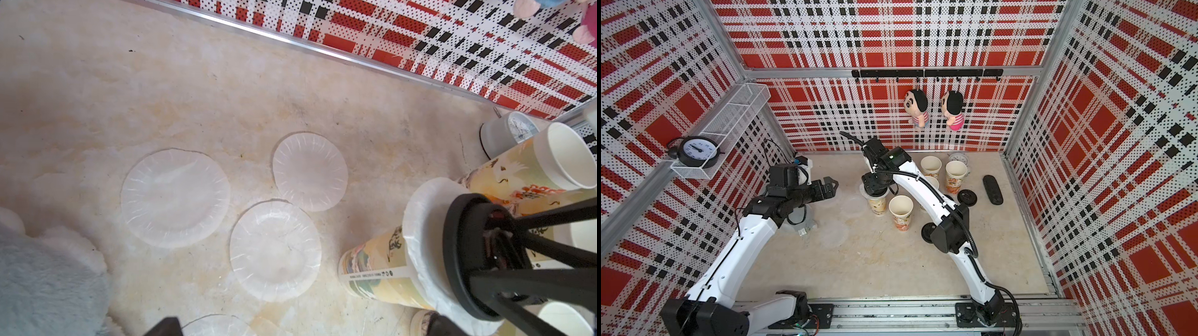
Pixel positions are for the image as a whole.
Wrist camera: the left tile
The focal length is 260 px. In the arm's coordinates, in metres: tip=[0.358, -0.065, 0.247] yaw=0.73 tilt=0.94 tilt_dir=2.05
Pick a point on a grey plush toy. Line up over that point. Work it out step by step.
Grey plush toy: at (9, 274)
Spot straight below the gripper: (235, 315)
Offset right in the picture ≈ -0.160 m
Offset up in the picture ≈ 0.025 m
Picture right, in the arm's axes = (cos(yaw), sin(yaw)) = (cos(0.73), sin(0.73)) = (0.745, 0.667)
Picture up, in the arm's axes = (-sin(yaw), cos(yaw)) = (-0.667, 0.745)
Move = offset right × picture right + offset up × picture up = -0.160 × (0.745, 0.667) + 0.025 × (-0.667, 0.745) = (-0.136, -0.088) m
Target = tip + move = (0.358, -0.065) + (-0.136, -0.088) = (0.222, -0.153) m
Length of the move = √((-0.136)² + (-0.088)²) = 0.162 m
Lined up to begin with (within 0.02 m)? 0.162 ≥ 0.02, so no
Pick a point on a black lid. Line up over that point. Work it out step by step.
Black lid: at (465, 258)
Spot straight below the gripper: (235, 315)
Offset right in the picture ≈ 0.136 m
Offset up in the picture ≈ 0.037 m
Picture right, in the arm's axes = (cos(yaw), sin(yaw)) = (cos(0.73), sin(0.73)) = (0.745, 0.667)
Picture up, in the arm's axes = (-sin(yaw), cos(yaw)) = (-0.667, 0.745)
Move = offset right × picture right + offset up × picture up = 0.136 × (0.745, 0.667) + 0.037 × (-0.667, 0.745) = (0.077, 0.118) m
Target = tip + move = (0.358, -0.065) + (0.077, 0.118) = (0.435, 0.053) m
Length of the move = √(0.077² + 0.118²) = 0.141 m
Lined up to begin with (within 0.02 m)? 0.141 ≥ 0.02, so no
